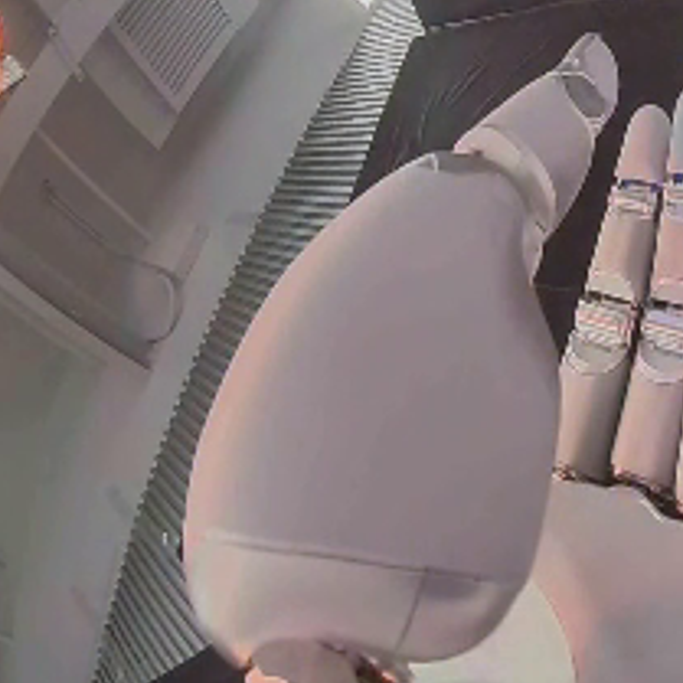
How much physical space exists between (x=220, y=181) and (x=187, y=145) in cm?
21.1

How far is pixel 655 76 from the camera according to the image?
0.760 meters

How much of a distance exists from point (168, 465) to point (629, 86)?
1.696 meters

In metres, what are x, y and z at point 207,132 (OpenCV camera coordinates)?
(-0.637, -0.702, 1.933)

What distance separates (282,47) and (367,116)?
0.855 meters

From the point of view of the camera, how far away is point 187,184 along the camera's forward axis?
1897 mm

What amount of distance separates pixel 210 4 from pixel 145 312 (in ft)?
3.679

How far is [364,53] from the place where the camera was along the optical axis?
1.676 meters

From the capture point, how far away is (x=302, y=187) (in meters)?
1.574

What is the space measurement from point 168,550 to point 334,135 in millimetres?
1251

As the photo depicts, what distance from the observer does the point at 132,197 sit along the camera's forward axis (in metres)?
1.847

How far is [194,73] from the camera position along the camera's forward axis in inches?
75.16

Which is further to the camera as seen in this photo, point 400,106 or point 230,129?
point 230,129

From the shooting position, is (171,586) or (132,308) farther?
(132,308)

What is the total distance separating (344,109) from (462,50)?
50.6 cm

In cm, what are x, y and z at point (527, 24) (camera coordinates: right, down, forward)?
(52.4, -77.1, 110.4)

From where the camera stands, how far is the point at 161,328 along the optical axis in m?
1.799

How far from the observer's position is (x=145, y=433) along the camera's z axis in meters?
1.713

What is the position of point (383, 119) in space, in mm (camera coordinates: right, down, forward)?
(117, -573, 1375)

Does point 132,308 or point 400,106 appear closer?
point 400,106

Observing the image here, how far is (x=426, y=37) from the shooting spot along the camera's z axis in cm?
140.7
